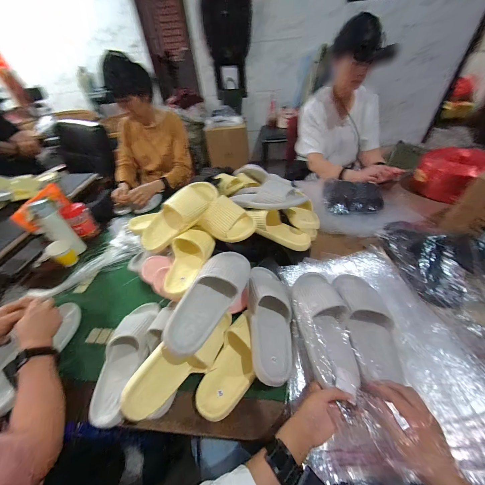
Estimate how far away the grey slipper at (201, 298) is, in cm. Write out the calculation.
Edge pixels: (241, 255), (169, 350)
True span across the line of sight ~ 27.5 cm
Span in pixels = sqrt((241 - 169)**2 + (350 - 255)**2) = 119 px
Focal length ~ 210 px
Distance from the camera = focal length * true span / span in pixels = 210 * 27.5 / 119 = 48.5 cm
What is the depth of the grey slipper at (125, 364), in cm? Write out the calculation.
Edge pixels: (141, 305), (106, 428)
True span across the line of sight ~ 31.1 cm
Span in pixels = sqrt((141 - 106)**2 + (428 - 305)**2) = 128 px
Distance from the camera = focal length * true span / span in pixels = 210 * 31.1 / 128 = 51.0 cm
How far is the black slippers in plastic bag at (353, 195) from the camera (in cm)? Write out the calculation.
Edge pixels: (323, 197), (382, 197)
True span across the line of sight ~ 23.7 cm
Span in pixels = 382 - 323 = 59 px
Distance from the camera = focal length * true span / span in pixels = 210 * 23.7 / 59 = 84.4 cm
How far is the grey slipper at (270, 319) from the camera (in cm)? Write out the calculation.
Edge pixels: (267, 269), (271, 387)
True span across the line of sight ~ 27.9 cm
Span in pixels = sqrt((271 - 267)**2 + (387 - 269)**2) = 118 px
Distance from the camera = focal length * true span / span in pixels = 210 * 27.9 / 118 = 49.7 cm
